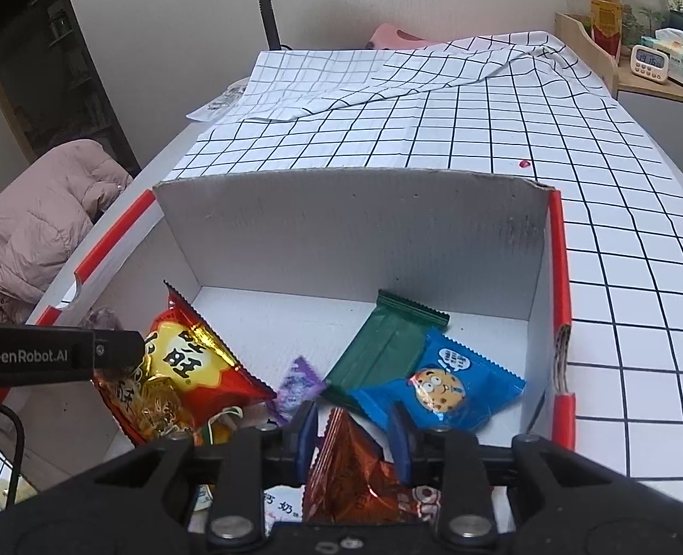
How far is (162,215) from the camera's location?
29.0cm

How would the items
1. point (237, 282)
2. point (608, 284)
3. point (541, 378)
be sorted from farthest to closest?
point (237, 282), point (608, 284), point (541, 378)

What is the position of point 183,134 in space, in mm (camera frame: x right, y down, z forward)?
(-300, -276, 696)

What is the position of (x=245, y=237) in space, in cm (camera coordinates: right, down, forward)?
(-7.0, -3.0, 29.1)

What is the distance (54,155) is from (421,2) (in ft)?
3.302

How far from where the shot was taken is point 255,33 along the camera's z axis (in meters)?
0.873

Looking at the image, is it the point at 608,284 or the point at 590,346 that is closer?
the point at 590,346

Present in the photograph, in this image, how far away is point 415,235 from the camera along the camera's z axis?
0.801 feet

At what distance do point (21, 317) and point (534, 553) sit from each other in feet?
3.942

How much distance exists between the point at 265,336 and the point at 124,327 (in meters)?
0.107

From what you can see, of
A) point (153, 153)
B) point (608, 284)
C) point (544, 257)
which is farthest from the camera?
point (153, 153)

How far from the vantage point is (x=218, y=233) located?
0.297 meters

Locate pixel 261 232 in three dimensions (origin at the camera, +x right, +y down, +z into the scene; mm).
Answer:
(-57, -32, 284)

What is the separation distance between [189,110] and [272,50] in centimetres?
40.1

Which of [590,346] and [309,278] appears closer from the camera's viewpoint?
[590,346]

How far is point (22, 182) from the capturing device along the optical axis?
821 mm

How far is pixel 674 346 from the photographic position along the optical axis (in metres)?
0.214

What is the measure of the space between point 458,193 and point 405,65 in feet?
1.965

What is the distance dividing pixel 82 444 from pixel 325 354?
0.188 meters

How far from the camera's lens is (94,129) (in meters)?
2.649

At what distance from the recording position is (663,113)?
514 mm

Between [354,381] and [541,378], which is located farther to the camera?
[354,381]

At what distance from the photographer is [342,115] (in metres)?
0.579
